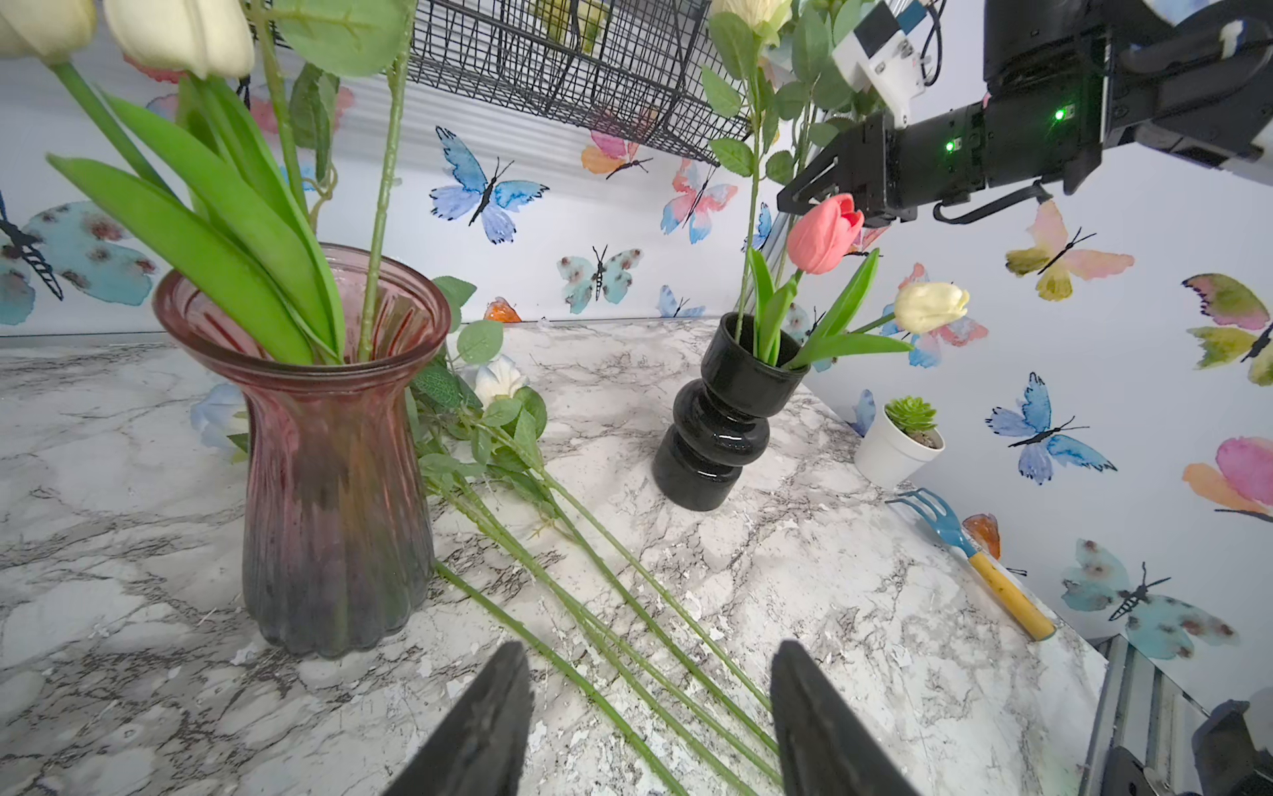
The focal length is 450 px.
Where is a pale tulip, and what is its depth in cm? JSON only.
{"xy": [930, 305], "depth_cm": 30.1}
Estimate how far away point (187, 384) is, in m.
0.383
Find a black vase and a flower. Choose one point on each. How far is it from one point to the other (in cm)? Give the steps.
Black vase: at (718, 435), depth ≈ 42.6 cm
Flower: at (819, 241), depth ≈ 26.2 cm
Offset in the image plane ≈ 12.1 cm
Depth offset = 42.6 - 26.2 = 16.4 cm
Straight-line distance = √(offset in the image plane² + depth offset²) = √(12.1² + 16.4²) = 20.4 cm
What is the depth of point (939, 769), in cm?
36.5
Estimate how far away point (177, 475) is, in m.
0.327
